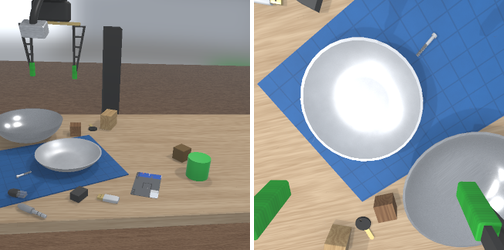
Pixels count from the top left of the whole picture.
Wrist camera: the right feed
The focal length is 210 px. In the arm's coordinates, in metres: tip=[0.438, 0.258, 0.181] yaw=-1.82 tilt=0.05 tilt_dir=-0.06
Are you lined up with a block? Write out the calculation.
Block: pixel (385, 207)
Where the gripper would land: (389, 112)
Offset right in the image ≈ -0.004 m
Offset up in the image ≈ -0.136 m
Image right, in the arm's axes = (cos(yaw), sin(yaw)) = (cos(-1.82), sin(-1.82)) = (-0.247, -0.969)
Image up, in the arm's axes = (-sin(yaw), cos(yaw)) = (0.969, -0.247)
Move = offset right × image right + offset up × image up = -0.004 × (-0.247, -0.969) + (-0.136) × (0.969, -0.247) = (-0.131, 0.037) m
Target = tip + move = (0.438, 0.258) + (-0.131, 0.037) = (0.307, 0.295) m
Length of the move = √((-0.131)² + 0.037²) = 0.136 m
Lined up (within 0.02 m)? 0.136 ≥ 0.02, so no
